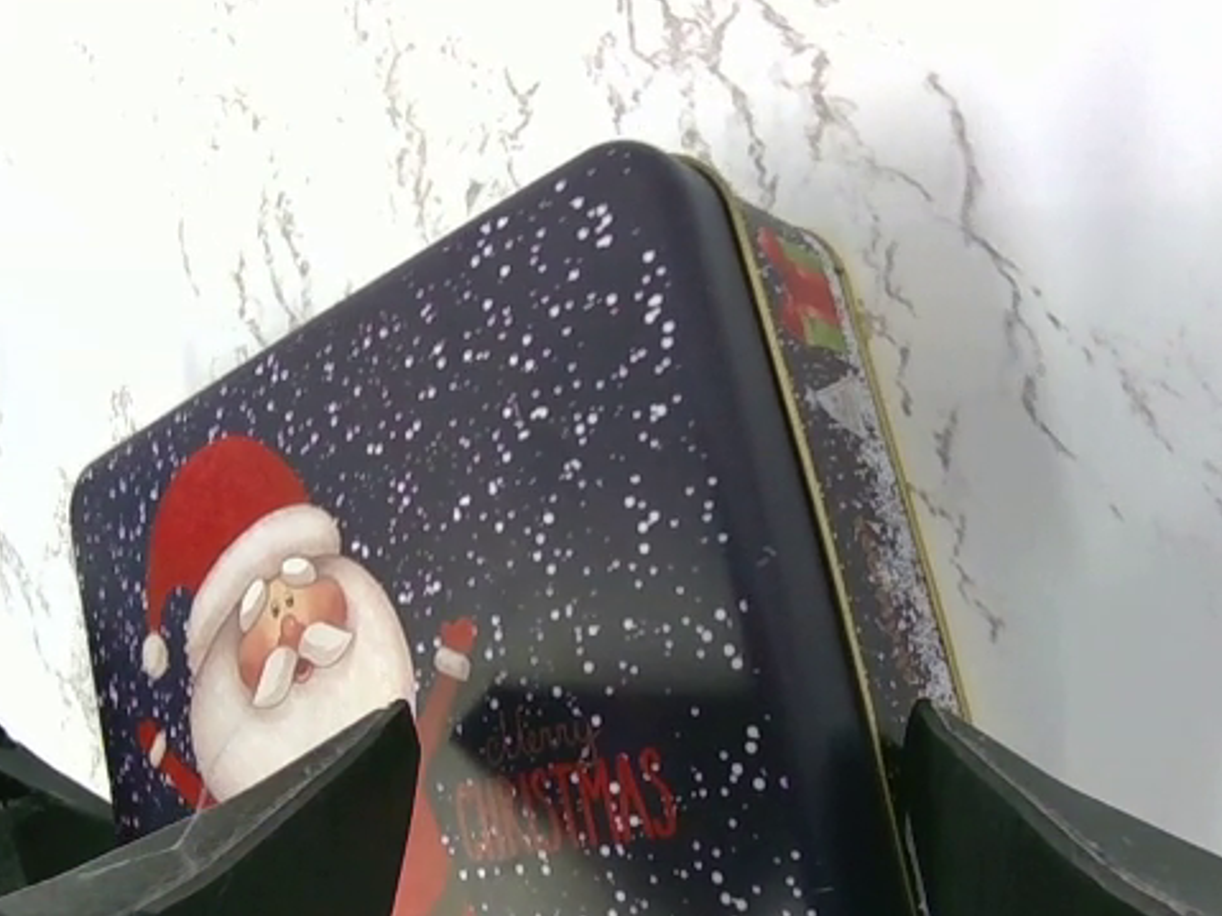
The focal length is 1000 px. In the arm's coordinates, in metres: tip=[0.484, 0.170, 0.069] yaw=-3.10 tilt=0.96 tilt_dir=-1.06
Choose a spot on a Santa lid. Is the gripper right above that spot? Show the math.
Santa lid: pixel (238, 516)
Spot straight below the gripper: (653, 736)
Offset right in the image ≈ -0.086 m
Offset up in the image ≈ 0.035 m
Image right, in the arm's axes = (cos(yaw), sin(yaw)) = (cos(-3.10), sin(-3.10)) = (-0.999, -0.042)
Image up, in the arm's axes = (-sin(yaw), cos(yaw)) = (0.042, -0.999)
Move = offset right × image right + offset up × image up = -0.086 × (-0.999, -0.042) + 0.035 × (0.042, -0.999) = (0.087, -0.031) m
Goal = tip + move = (0.484, 0.170) + (0.087, -0.031) = (0.571, 0.139) m
Length of the move = √(0.087² + (-0.031)²) = 0.092 m
Lined up (within 0.02 m)? 0.092 ≥ 0.02, so no
